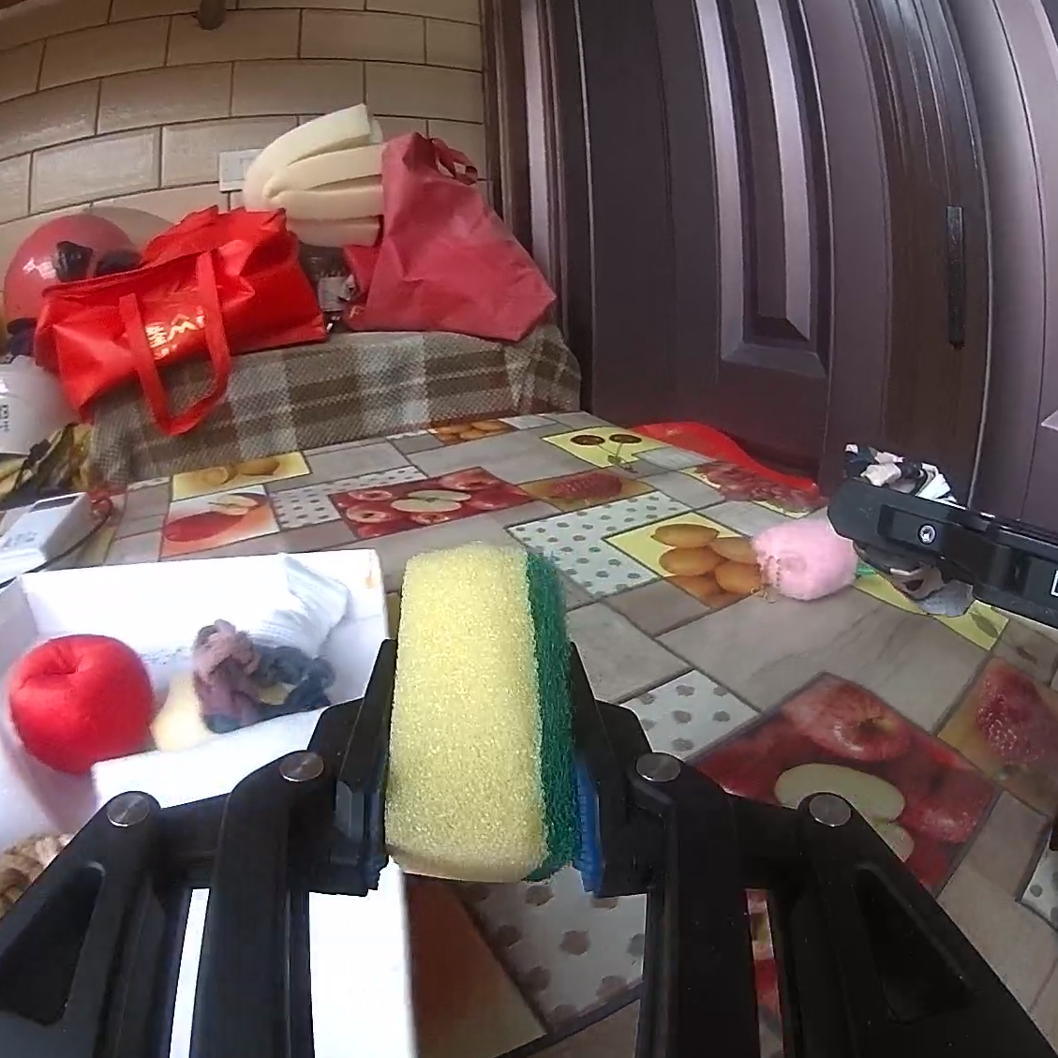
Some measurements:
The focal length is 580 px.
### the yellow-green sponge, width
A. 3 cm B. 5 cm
A.

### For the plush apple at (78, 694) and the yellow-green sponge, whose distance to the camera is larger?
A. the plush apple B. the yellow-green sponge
A.

